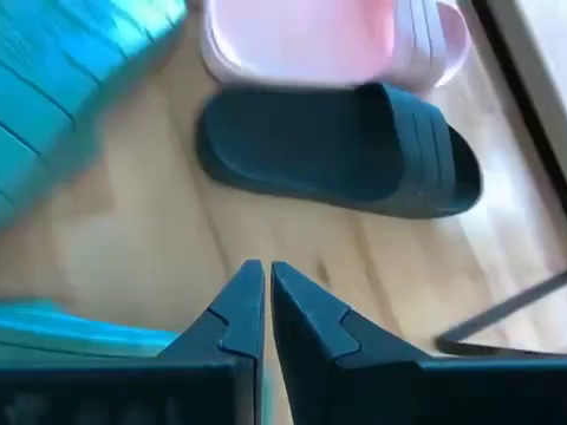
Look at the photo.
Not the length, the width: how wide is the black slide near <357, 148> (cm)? I'd say 9.4 centimeters.
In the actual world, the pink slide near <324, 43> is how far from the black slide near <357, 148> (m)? Straight line: 0.090 meters.
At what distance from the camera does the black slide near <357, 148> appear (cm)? 28.9 centimeters from the camera.
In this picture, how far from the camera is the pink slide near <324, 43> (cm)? Looks like 30.5 centimeters.
